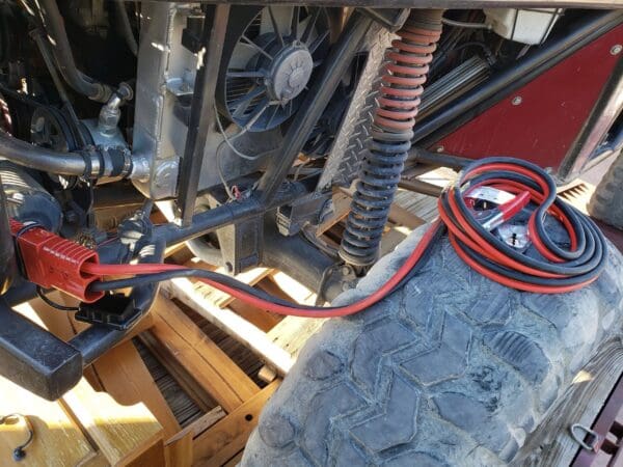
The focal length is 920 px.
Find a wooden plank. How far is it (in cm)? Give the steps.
Position in the image: (115, 367)
Endpoints: (33, 300), (179, 424)
Size in the image = √((179 − 33)² + (424 − 300)²) = 192 px
Physical size ≈ 39.5 cm
Depth = focal length × physical size ÷ size in the image = 920 × 39.5 ÷ 192 = 189.3 cm
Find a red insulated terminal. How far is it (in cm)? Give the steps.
Position in the image: (56, 262)
Endpoints: (10, 227), (102, 296)
Size in the image = √((102 − 10)² + (296 − 227)²) = 115 px
Physical size ≈ 16.4 cm
Depth = focal length × physical size ÷ size in the image = 920 × 16.4 ÷ 115 = 131.2 cm
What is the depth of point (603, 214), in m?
2.634
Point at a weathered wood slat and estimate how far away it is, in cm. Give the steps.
Position in the image: (231, 324)
Endpoints: (166, 281), (291, 365)
Size in the image = √((291 − 166)² + (365 − 281)²) = 151 px
Physical size ≈ 34.4 cm
Depth = focal length × physical size ÷ size in the image = 920 × 34.4 ÷ 151 = 209.6 cm
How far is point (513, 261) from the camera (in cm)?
136.8
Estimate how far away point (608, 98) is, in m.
2.020
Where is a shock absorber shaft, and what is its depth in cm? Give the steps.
Position in the image: (389, 134)
Endpoints: (354, 265), (427, 9)
Size in the image = √((427 − 354)² + (265 − 9)²) = 266 px
Physical size ≈ 46.4 cm
Depth = focal length × physical size ÷ size in the image = 920 × 46.4 ÷ 266 = 160.5 cm
